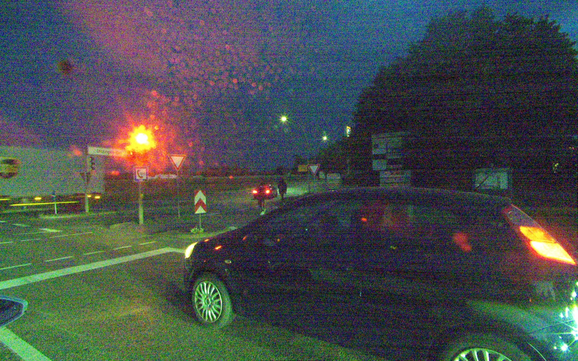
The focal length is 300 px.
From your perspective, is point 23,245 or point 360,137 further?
point 360,137

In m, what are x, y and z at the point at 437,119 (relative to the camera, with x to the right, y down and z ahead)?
(11.11, -4.82, 22.23)

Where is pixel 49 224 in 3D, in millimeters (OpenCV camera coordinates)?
(-10281, 1574, 12672)

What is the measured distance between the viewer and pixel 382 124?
25087 mm

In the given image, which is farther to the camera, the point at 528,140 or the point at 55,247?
the point at 528,140

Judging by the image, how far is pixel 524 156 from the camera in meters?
18.1

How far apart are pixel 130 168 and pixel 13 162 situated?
11.6 metres

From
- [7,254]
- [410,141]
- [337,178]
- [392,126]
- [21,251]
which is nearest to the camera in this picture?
[7,254]

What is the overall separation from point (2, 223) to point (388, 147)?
24.6 metres

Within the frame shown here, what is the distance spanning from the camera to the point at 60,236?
9362mm

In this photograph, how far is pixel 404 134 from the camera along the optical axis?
955 inches

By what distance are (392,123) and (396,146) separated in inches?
73.6

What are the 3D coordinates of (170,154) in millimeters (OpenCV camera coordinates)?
(-5402, -1388, 13463)

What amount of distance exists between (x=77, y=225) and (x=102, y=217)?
3.11m

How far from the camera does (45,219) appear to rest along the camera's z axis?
14303 millimetres

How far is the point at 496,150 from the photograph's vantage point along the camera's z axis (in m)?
20.0

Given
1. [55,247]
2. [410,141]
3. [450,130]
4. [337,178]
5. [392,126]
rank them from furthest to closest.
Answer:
[337,178], [392,126], [410,141], [450,130], [55,247]

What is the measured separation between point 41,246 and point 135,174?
14.8 feet

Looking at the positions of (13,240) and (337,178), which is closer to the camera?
(13,240)

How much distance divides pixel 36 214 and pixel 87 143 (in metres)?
4.85

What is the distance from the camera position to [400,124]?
25.1 m

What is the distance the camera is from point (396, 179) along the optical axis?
81.0 ft

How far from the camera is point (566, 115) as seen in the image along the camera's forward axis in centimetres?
1685
